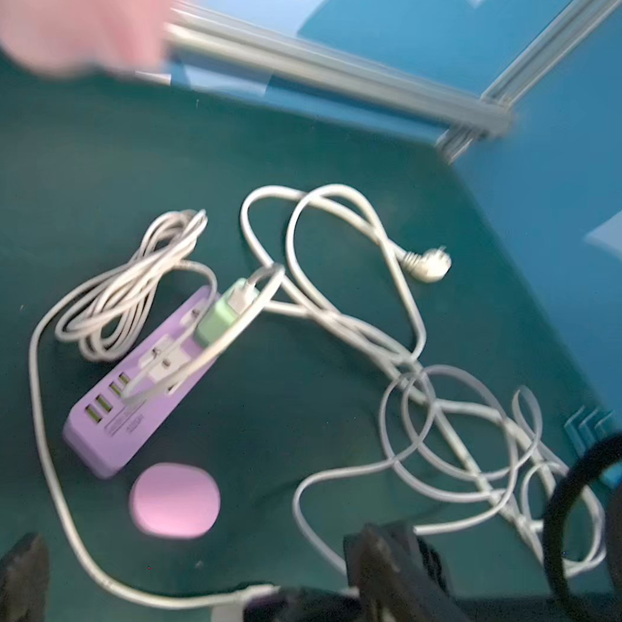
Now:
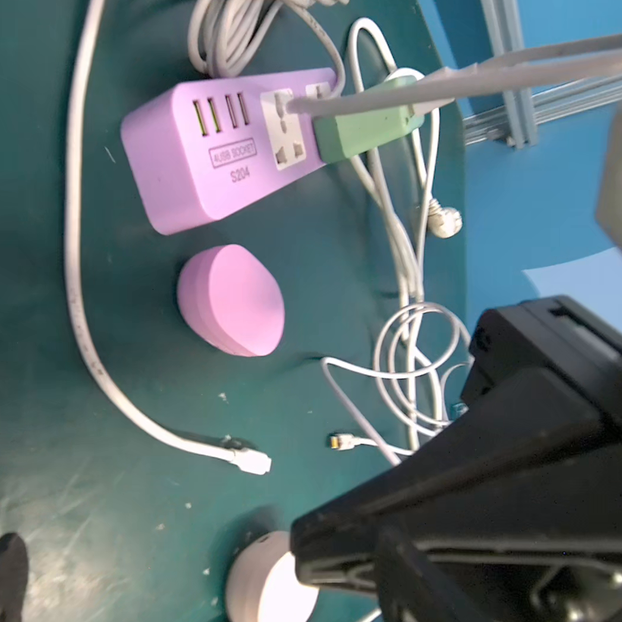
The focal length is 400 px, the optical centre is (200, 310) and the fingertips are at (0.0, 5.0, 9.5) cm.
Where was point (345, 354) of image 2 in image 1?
[339, 458]
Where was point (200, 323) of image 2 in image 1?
[147, 531]
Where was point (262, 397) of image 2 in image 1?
[245, 547]
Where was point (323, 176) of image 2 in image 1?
[263, 328]
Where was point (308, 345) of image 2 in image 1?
[286, 475]
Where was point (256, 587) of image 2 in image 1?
out of view
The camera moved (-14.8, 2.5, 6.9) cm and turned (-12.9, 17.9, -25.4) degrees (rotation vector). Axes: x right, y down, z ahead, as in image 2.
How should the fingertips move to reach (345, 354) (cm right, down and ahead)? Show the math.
In image 1: (339, 458)
Lens distortion: small
Without the rotation = (339, 458) rotated by (12.9, -17.9, 25.4) degrees = (158, 375)
Disparity in x = 158 - 345 = -187 px
Pixels from centre = 158 - 200 = -42 px
Depth = (focal length × move right - pixels from centre × move ahead) / disparity = (400 × (-14.8) - (-42) × 6.9) / (-187) = (-5920 - (-289.8)) / (-187) = -5630.2 / (-187) = 30.1 cm
Right of the camera ≈ 10.9 cm
Down from the camera ≈ 3.1 cm
From the fingertips = (right, down, depth) - fingertips = (10.9, 3.1, 30.1) - (0.0, 5.0, 9.5) = (10.9, -1.9, 20.6) cm
Between the fingers? no
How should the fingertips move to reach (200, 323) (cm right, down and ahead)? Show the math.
In image 1: (147, 531)
Lens distortion: small
Without the rotation = (147, 531) rotated by (12.9, -17.9, 25.4) degrees = (-53, 375)
Disparity in x = -53 - 200 = -253 px
Pixels from centre = -53 - 200 = -253 px
Depth = (focal length × move right - pixels from centre × move ahead) / disparity = (400 × (-14.8) - (-253) × 6.9) / (-253) = (-5920 - (-1745.7)) / (-253) = -4174.3 / (-253) = 16.5 cm
Right of the camera = (x - centre x) × depth / focal length = (200 - 200) × 16.5 / 400 = 0.0 cm
Down from the camera = (y - centre y) × depth / focal length = (323 - 310) × 16.5 / 400 = 0.5 cm
From the fingertips = (right, down, depth) - fingertips = (0.0, 0.5, 16.5) - (0.0, 5.0, 9.5) = (0.0, -4.5, 7.0) cm
Between the fingers? no
